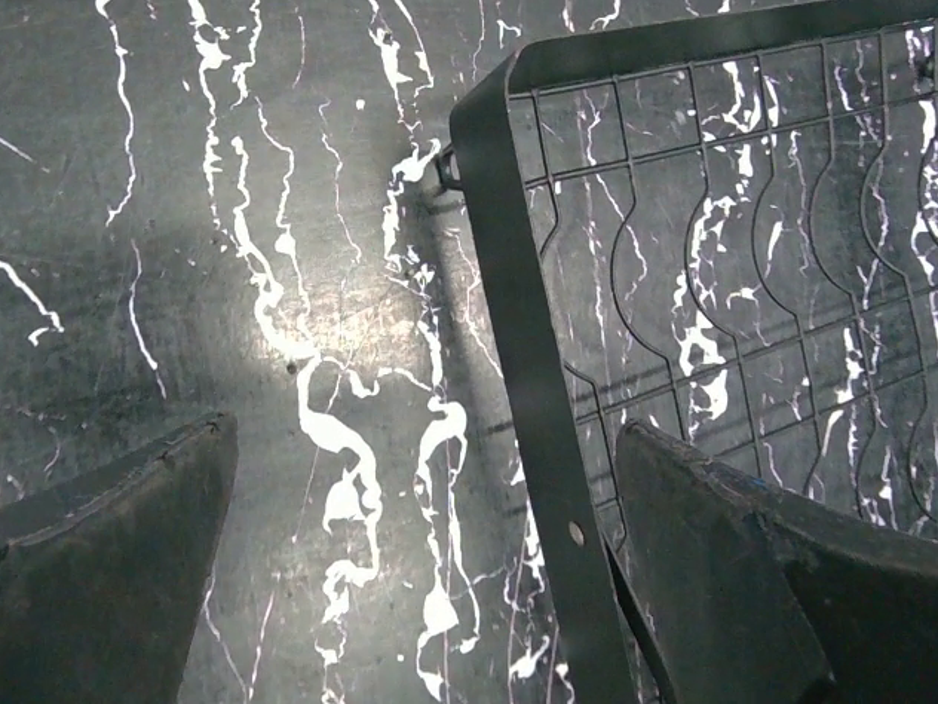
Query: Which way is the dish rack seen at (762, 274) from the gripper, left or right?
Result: right
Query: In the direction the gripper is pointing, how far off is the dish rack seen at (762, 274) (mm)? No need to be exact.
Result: 139 millimeters
